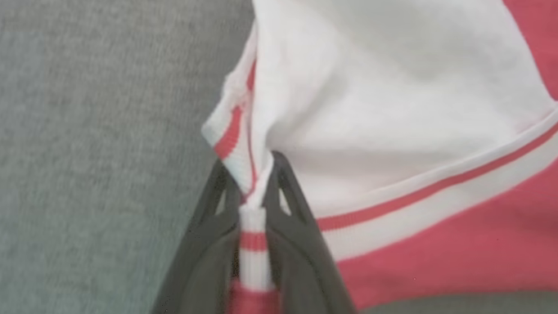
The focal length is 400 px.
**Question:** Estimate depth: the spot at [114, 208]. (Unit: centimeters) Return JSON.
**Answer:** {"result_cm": 12.5}

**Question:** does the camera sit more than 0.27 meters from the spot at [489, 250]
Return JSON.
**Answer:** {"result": false}

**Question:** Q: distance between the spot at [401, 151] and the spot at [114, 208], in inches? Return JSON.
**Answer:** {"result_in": 3.7}

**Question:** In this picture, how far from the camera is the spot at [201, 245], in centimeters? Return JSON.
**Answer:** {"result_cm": 7.5}

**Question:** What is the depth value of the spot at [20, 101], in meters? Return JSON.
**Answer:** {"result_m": 0.118}

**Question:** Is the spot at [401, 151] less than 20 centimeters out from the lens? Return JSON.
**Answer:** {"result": true}

